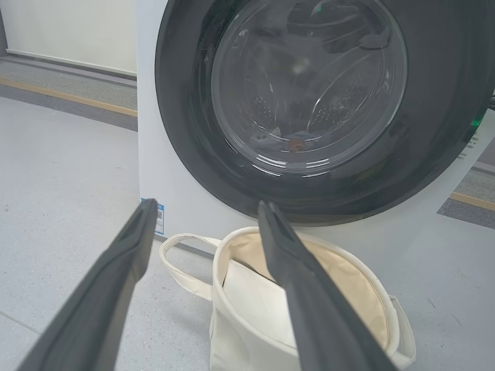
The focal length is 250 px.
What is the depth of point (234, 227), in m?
0.600
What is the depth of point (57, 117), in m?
1.423
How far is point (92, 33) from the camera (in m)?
1.641
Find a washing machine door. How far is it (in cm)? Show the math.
Location: (433, 134)
Edges: (160, 112), (477, 112)
Apparent size = 477 - 160 = 317 px
Physical size: about 46.4 cm
Distance from the camera = focal length * physical size / apparent size = 250 * 46.4 / 317 = 36.6 cm
